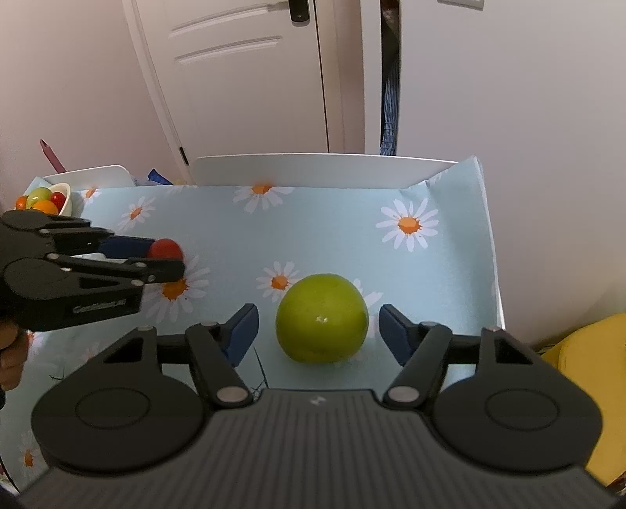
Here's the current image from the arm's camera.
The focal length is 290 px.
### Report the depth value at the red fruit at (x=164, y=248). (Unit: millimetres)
210 mm

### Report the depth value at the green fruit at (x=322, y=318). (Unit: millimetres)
131 mm

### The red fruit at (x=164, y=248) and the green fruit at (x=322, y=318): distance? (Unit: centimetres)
15.0 cm

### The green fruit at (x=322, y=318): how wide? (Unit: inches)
1.8 in

